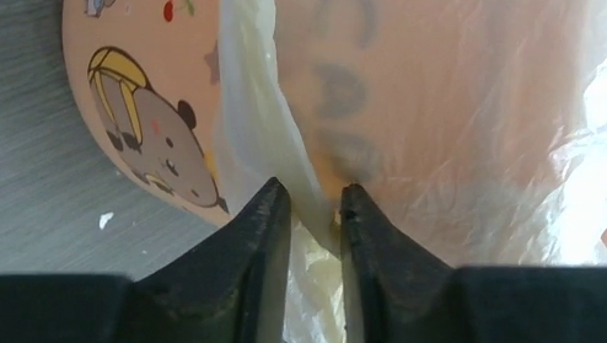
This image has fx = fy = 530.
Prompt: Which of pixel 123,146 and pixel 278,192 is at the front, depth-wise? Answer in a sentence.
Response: Pixel 278,192 is nearer.

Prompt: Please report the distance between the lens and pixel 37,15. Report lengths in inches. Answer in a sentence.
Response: I'd say 10.1 inches.

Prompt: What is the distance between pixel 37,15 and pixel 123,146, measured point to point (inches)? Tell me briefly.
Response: 3.3 inches or so.

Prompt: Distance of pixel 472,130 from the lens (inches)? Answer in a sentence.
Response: I'd say 5.1 inches.

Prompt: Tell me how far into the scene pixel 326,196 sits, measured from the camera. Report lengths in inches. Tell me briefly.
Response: Approximately 5.5 inches.

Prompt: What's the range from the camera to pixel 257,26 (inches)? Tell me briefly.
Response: 5.0 inches, roughly.

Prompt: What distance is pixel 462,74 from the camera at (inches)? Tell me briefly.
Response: About 5.0 inches from the camera.

